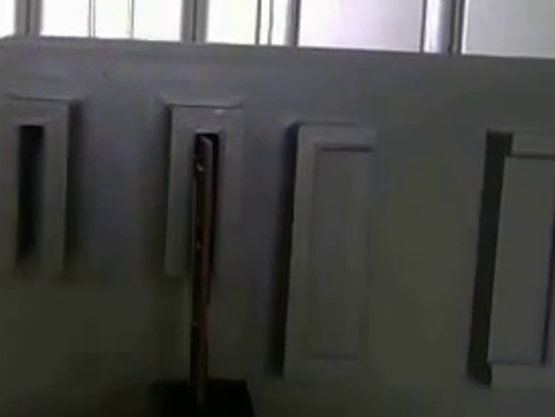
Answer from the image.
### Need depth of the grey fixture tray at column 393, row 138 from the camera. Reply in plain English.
It's about 19.1 centimetres away.

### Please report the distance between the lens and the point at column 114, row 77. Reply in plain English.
Around 17.8 centimetres.

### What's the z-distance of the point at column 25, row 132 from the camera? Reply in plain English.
Around 16.5 centimetres.

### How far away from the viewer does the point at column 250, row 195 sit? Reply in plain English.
Depth: 18.7 centimetres.

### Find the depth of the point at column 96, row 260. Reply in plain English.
The depth is 18.4 centimetres.

